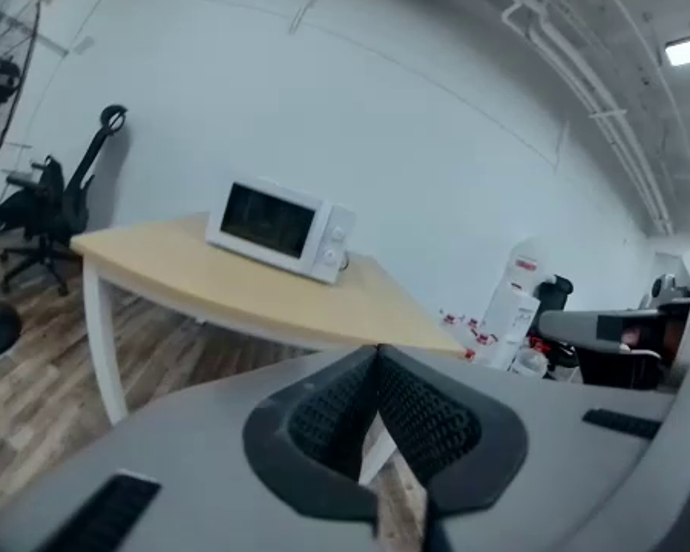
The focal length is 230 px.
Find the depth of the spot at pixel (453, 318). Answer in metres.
1.84 m
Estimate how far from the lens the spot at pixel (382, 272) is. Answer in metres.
1.32 m
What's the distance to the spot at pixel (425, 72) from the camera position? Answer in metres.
1.36 m
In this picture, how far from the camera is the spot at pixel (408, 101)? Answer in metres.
1.43 m
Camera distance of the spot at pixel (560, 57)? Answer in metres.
0.94 m
